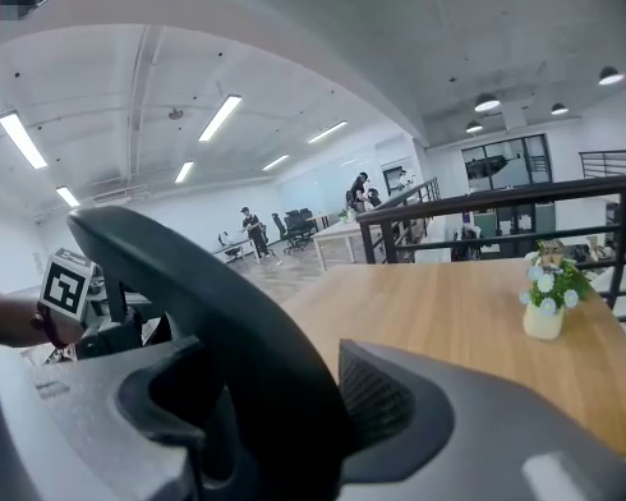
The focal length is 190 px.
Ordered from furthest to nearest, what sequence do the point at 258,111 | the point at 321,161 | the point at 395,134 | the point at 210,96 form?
the point at 321,161, the point at 395,134, the point at 258,111, the point at 210,96

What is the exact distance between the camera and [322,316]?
0.732 m

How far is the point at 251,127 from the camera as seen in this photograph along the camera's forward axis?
170.53 inches

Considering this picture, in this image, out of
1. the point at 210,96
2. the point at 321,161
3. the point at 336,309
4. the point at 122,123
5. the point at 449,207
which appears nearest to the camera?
the point at 336,309

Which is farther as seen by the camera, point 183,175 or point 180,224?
point 180,224

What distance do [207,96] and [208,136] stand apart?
89.6 centimetres

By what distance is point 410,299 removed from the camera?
2.245ft

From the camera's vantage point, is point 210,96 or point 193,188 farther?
point 193,188

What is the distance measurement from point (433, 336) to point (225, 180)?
659.3 cm

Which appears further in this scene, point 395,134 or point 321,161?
point 321,161

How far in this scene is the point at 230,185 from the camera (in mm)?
5607

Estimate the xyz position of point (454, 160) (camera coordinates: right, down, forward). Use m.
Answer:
(4.904, -2.969, 5.640)

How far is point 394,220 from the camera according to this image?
114.1cm

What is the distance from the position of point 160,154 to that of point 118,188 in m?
1.536

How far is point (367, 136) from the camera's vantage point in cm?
496.1

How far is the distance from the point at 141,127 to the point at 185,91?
1.018 m

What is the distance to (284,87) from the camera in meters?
3.220

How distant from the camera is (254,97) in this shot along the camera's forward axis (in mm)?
3222

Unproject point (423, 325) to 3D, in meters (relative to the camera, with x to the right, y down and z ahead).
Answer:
(0.337, 0.223, 0.540)

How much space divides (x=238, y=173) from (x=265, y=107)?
2.564 m

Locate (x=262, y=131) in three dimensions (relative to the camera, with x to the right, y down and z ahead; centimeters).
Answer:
(-132.7, -336.0, 472.7)

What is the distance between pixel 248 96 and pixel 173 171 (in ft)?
10.912

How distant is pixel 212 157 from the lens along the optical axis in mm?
5395
